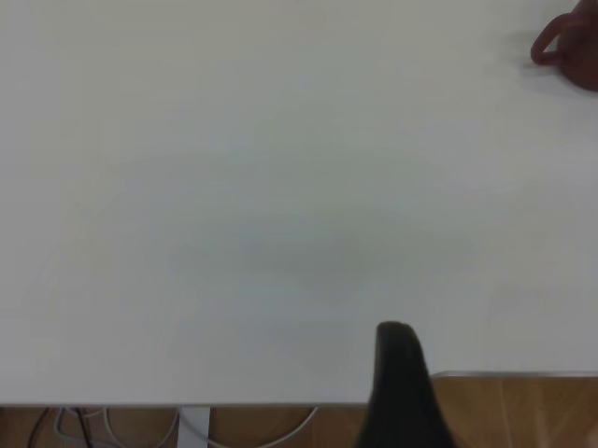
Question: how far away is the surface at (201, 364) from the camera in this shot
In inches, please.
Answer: About 18.1 in

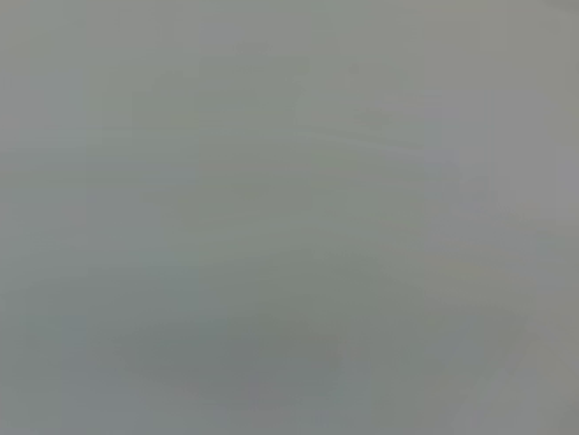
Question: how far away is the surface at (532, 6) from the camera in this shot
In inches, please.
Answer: About 23.8 in

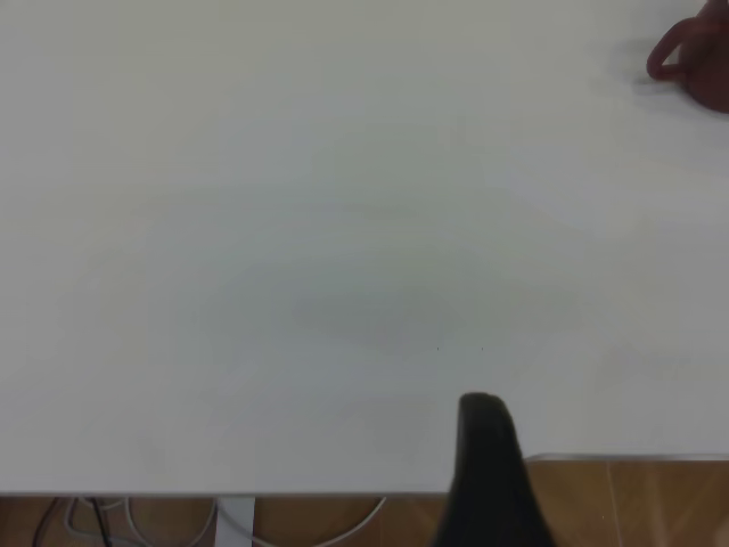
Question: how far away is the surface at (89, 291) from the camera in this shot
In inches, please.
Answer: About 19.9 in

